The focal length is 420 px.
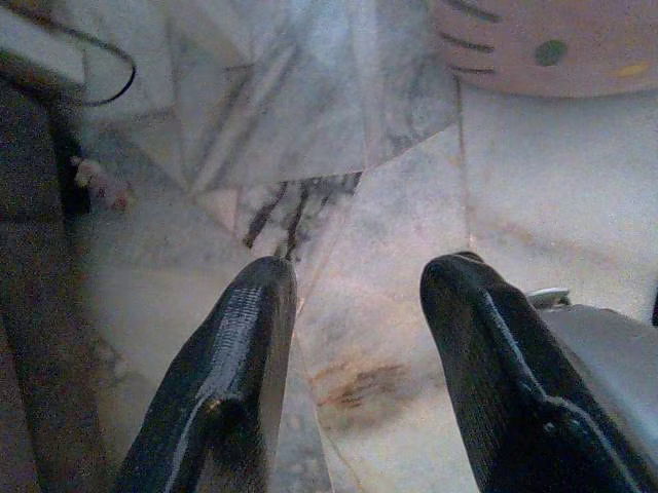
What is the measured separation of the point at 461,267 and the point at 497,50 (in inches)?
20.69

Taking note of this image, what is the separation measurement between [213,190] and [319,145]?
19.1cm

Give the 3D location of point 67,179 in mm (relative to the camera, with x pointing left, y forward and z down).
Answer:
(468, 737, -118)

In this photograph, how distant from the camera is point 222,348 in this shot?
62mm

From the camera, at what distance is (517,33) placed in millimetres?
469

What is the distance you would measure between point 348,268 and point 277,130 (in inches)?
9.64

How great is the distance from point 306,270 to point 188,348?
59.8cm

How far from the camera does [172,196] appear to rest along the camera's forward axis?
0.705 metres

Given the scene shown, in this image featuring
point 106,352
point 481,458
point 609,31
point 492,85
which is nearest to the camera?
point 481,458

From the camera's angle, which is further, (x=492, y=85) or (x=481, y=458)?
(x=492, y=85)

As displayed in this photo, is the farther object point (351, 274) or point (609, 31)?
point (351, 274)

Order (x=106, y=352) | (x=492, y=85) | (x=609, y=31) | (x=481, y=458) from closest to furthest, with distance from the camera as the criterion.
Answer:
(x=481, y=458)
(x=609, y=31)
(x=492, y=85)
(x=106, y=352)

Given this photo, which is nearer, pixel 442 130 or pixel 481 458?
pixel 481 458

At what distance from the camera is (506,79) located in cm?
58.1

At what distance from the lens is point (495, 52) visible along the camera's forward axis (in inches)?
20.71

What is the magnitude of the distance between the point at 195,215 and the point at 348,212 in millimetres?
257

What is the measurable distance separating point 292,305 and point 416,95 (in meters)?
0.593

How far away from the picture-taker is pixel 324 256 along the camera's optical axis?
0.655 m

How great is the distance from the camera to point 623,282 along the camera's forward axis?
0.591 meters

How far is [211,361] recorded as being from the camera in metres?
0.061

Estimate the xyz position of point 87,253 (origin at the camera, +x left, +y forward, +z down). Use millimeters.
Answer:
(453, 773, 14)

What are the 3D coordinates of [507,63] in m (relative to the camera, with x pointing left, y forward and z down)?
(-0.227, 0.537, -0.236)

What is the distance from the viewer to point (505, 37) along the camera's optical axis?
48.5cm
